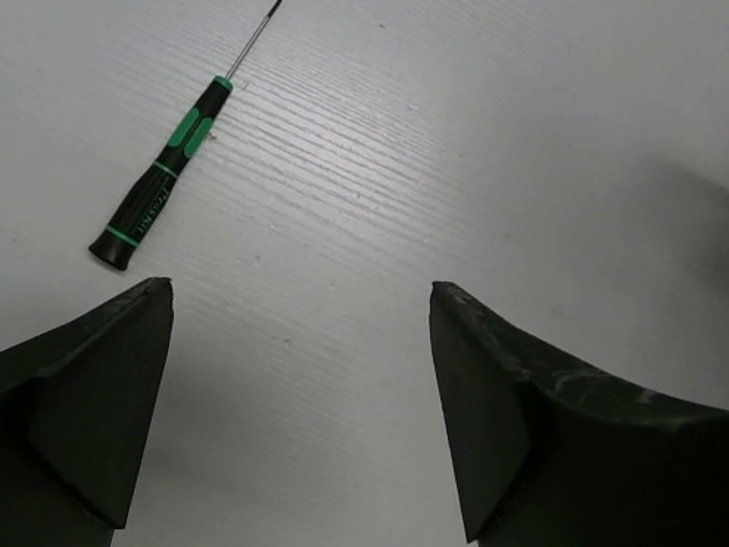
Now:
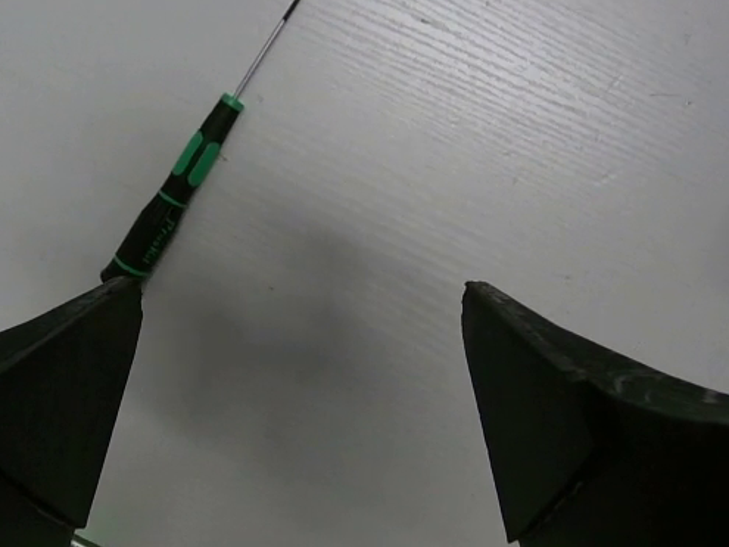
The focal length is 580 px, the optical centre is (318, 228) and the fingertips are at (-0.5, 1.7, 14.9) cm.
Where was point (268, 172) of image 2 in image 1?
[253, 150]
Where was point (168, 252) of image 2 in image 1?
[157, 224]
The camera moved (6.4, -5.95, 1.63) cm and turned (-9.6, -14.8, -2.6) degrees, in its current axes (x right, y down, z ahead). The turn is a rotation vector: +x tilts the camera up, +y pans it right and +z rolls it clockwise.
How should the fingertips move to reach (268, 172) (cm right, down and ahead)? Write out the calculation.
In image 1: (253, 150)
Lens distortion: small
With the camera's turn undone = (253, 150) rotated by (9.6, 14.8, 2.6) degrees = (411, 47)
Disparity in x = 411 - 268 = 143 px
Pixels from centre = 411 - 318 = 93 px
Depth = (focal length × move right - pixels from centre × move ahead) / disparity = (580 × 6.4 - 93 × 1.63) / 143 = (3712 - 151.59) / 143 = 3560.41 / 143 = 24.9 cm
Right of the camera = (x - centre x) × depth / focal length = (268 - 318) × 24.9 / 580 = -2.1 cm
Down from the camera = (y - centre y) × depth / focal length = (172 - 228) × 24.9 / 580 = -2.4 cm
From the fingertips = (right, down, depth) - fingertips = (-2.1, -2.4, 24.9) - (-0.5, 1.7, 14.9) = (-1.6, -4.1, 10.0) cm
Would the fingertips close on that exact spot? no
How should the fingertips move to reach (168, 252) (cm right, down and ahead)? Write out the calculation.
In image 1: (157, 224)
Lens distortion: small
With the camera's turn undone = (157, 224) rotated by (9.6, 14.8, 2.6) degrees = (312, 123)
Disparity in x = 312 - 168 = 144 px
Pixels from centre = 312 - 318 = -6 px
Depth = (focal length × move right - pixels from centre × move ahead) / disparity = (580 × 6.4 - (-6) × 1.63) / 144 = (3712 - (-9.78)) / 144 = 3721.78 / 144 = 25.8 cm
Right of the camera = (x - centre x) × depth / focal length = (168 - 318) × 25.8 / 580 = -6.7 cm
Down from the camera = (y - centre y) × depth / focal length = (252 - 228) × 25.8 / 580 = 1.1 cm
From the fingertips = (right, down, depth) - fingertips = (-6.7, 1.1, 25.8) - (-0.5, 1.7, 14.9) = (-6.2, -0.6, 10.9) cm
Would the fingertips close on that exact spot? no
